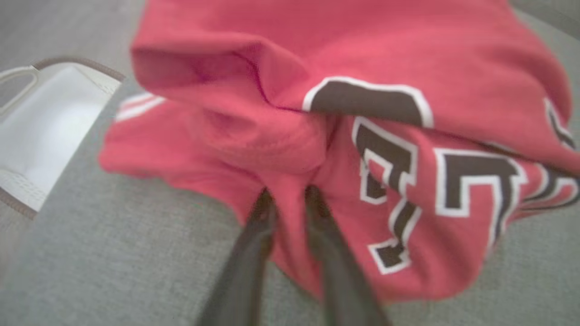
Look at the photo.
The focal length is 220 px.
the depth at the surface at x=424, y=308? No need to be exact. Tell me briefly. The surface at x=424, y=308 sits about 10 cm away.
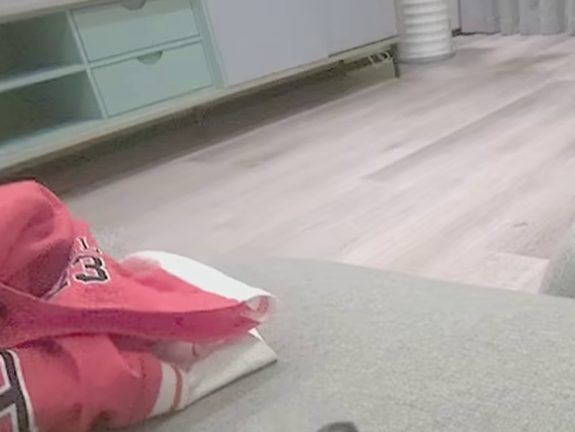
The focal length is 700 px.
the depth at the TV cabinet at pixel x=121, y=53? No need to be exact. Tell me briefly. The TV cabinet at pixel x=121, y=53 sits about 239 cm away.
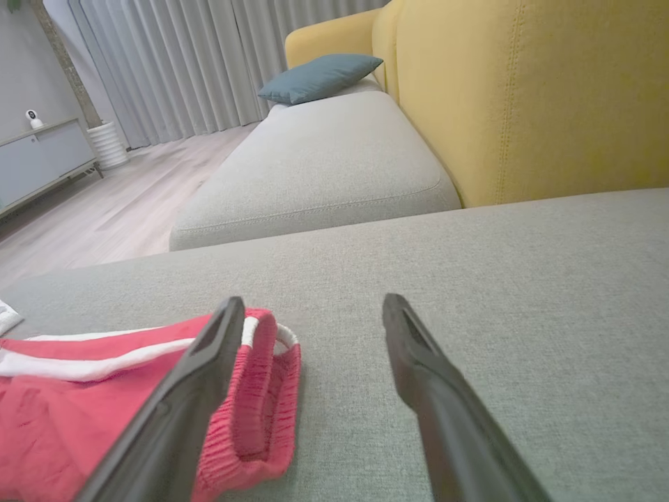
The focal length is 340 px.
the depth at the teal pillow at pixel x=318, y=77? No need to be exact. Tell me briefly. The teal pillow at pixel x=318, y=77 sits about 158 cm away.
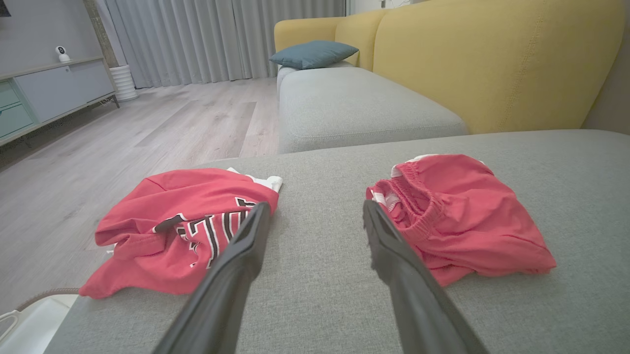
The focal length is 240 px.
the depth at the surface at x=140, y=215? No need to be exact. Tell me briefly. The surface at x=140, y=215 sits about 25 cm away.
